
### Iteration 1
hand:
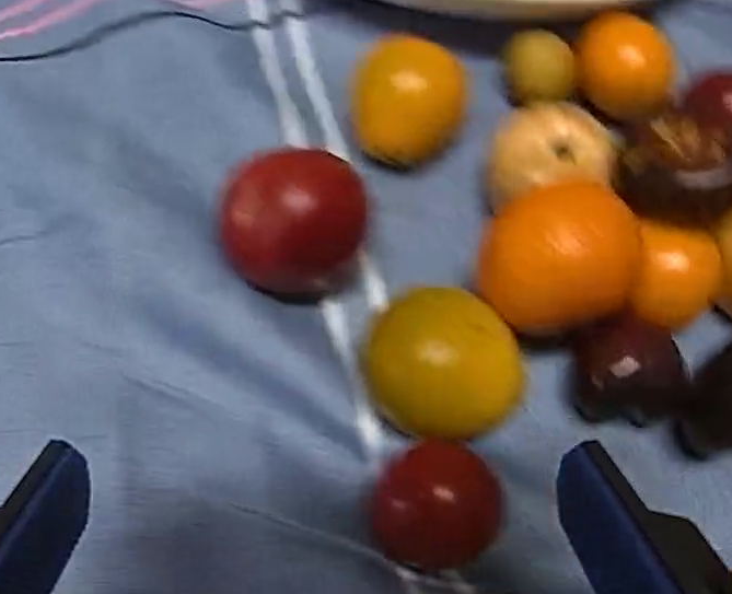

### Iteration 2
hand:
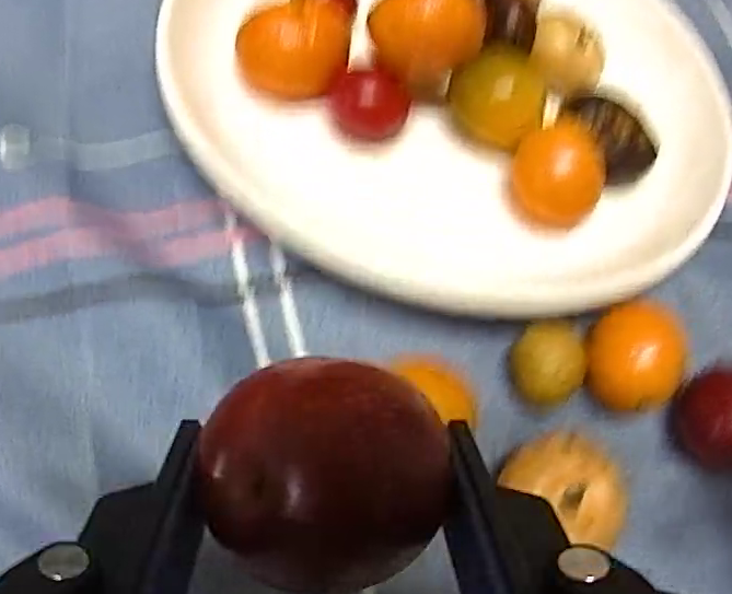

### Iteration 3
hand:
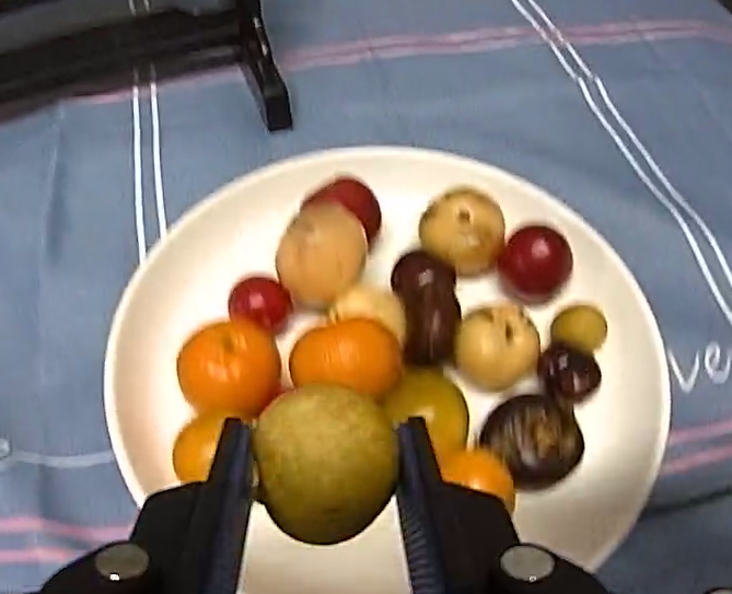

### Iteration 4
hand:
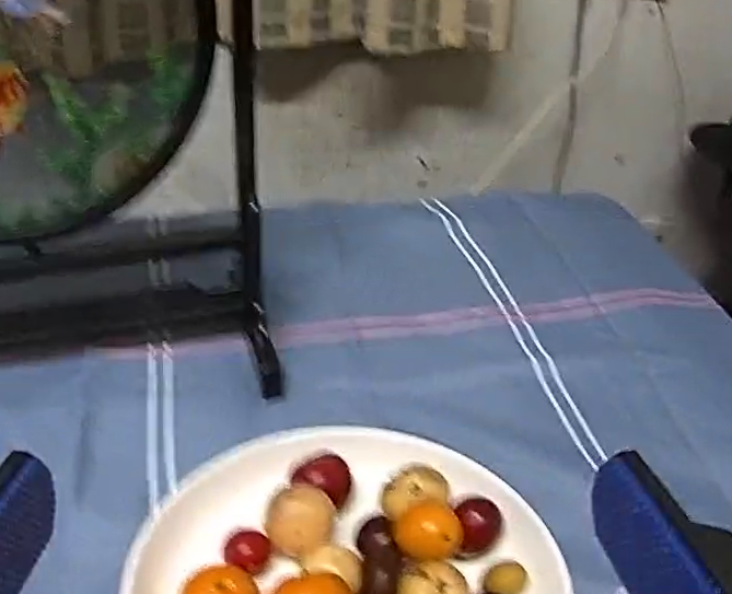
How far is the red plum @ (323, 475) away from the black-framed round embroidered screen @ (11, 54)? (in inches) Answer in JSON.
{"estimate_in": 13.5}
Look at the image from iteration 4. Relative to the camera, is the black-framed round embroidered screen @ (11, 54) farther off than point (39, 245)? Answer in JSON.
{"estimate": false}
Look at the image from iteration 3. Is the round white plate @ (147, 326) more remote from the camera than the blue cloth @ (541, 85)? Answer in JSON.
{"estimate": false}
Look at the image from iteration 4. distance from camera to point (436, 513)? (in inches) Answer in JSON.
{"estimate_in": 14.7}
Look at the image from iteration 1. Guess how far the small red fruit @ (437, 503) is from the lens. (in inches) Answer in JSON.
{"estimate_in": 5.7}
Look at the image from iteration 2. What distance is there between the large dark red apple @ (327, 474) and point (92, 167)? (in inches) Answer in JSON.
{"estimate_in": 7.9}
